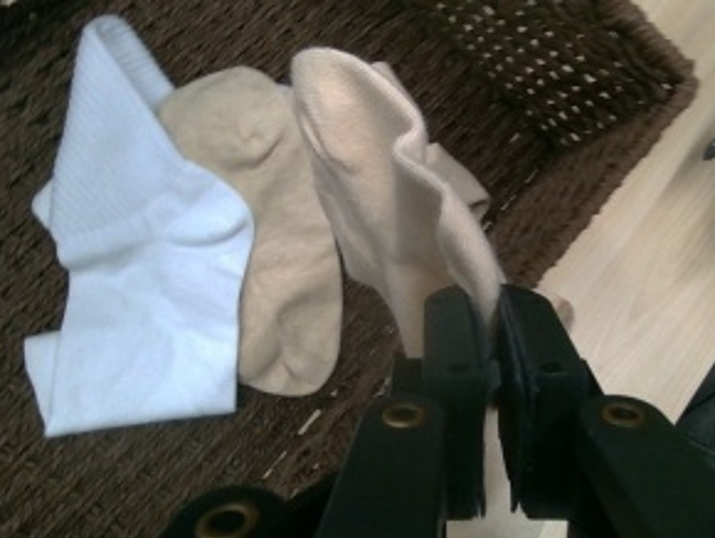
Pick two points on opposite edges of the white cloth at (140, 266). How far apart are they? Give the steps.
Real size: about 17.9 cm
Edges: (129, 424), (155, 62)
Apparent size = sqrt((155 - 129)^2 + (424 - 62)^2) = 363 px
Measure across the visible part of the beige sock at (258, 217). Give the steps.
Real size: about 16.3 cm
Edges: (215, 76), (313, 392)
Apparent size = sqrt((313 - 215)^2 + (392 - 76)^2) = 331 px
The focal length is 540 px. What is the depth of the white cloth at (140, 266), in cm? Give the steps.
Depth = focal length * real size / apparent size = 540 * 17.9 / 363 = 26.6 cm
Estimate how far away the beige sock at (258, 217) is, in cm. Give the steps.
Depth = focal length * real size / apparent size = 540 * 16.3 / 331 = 26.6 cm
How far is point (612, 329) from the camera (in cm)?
35.1
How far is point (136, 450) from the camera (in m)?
0.26
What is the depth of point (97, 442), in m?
0.26
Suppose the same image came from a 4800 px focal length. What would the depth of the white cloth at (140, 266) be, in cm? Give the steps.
Depth = focal length * real size / apparent size = 4800 * 17.9 / 363 = 236.7 cm
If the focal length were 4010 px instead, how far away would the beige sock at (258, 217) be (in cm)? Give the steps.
Depth = focal length * real size / apparent size = 4010 * 16.3 / 331 = 197.5 cm
